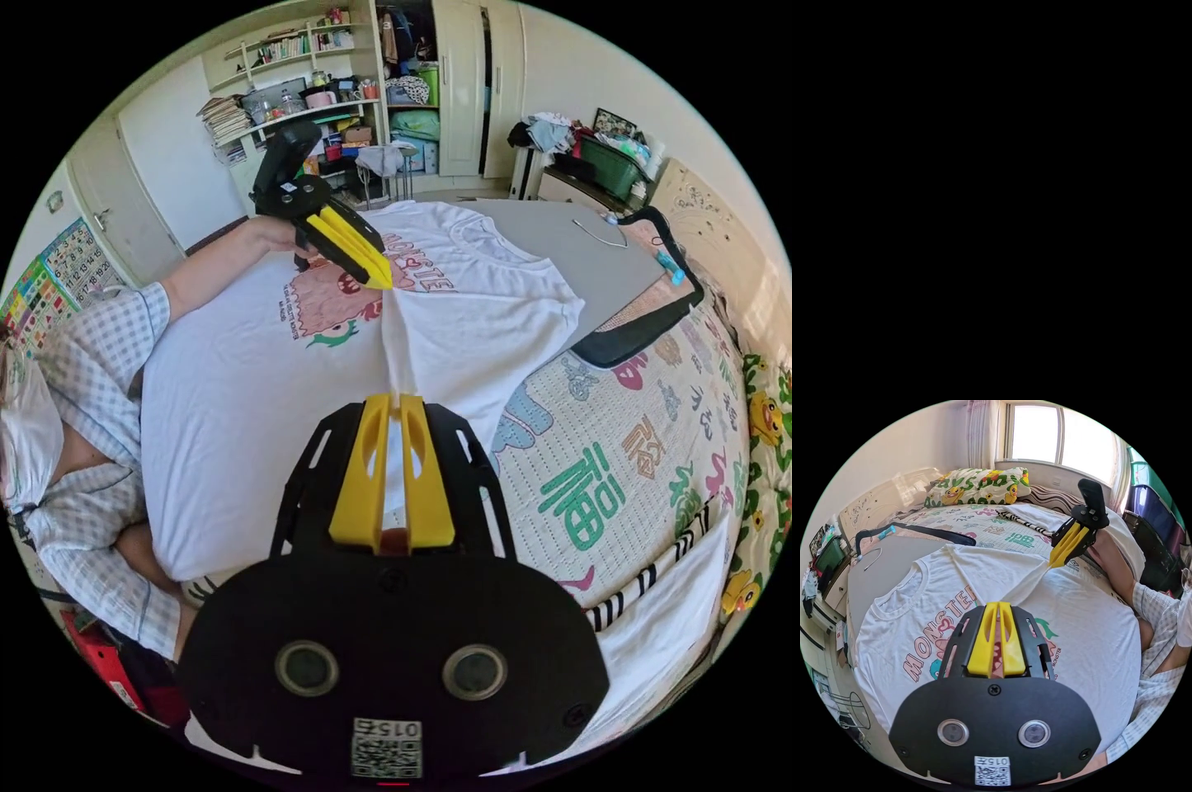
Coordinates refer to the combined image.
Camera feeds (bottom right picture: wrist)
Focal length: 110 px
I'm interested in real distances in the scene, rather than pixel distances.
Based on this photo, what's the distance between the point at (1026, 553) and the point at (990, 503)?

88.9 centimeters

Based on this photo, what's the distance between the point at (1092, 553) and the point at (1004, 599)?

43.7 centimeters

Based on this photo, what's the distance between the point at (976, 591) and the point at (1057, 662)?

23.2 centimeters

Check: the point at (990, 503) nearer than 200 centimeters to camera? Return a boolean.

true

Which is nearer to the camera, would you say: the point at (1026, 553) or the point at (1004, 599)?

the point at (1004, 599)

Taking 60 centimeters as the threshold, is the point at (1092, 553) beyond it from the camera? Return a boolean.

false

